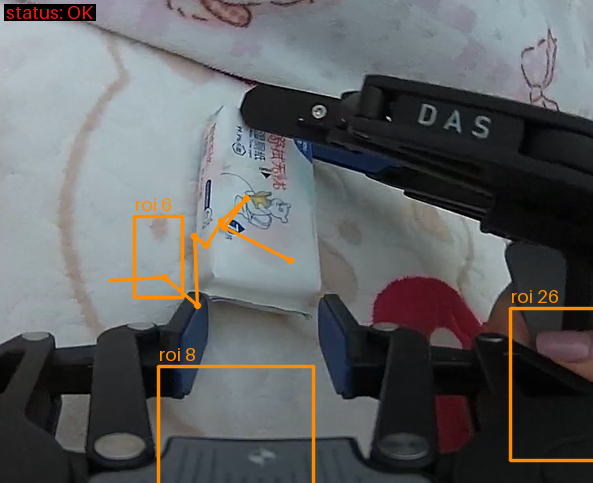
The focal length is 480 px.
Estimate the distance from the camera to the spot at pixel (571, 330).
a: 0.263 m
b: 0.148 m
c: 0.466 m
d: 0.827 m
b: 0.148 m
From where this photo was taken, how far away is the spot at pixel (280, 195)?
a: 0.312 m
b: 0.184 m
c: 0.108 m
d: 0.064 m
b: 0.184 m
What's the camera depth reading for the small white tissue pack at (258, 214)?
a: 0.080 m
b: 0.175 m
b: 0.175 m
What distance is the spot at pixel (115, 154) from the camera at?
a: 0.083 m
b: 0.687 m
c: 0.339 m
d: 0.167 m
d: 0.167 m
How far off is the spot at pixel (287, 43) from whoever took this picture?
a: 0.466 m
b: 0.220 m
b: 0.220 m
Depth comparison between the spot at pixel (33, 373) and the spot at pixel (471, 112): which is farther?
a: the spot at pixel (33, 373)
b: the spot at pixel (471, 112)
b: the spot at pixel (471, 112)
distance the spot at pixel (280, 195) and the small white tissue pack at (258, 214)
0.014 m.
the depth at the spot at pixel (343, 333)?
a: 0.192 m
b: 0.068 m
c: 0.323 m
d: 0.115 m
d: 0.115 m
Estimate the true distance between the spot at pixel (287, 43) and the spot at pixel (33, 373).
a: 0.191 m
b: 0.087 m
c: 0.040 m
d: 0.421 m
a: 0.191 m
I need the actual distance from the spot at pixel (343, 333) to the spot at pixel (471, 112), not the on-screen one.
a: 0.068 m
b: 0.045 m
a: 0.068 m
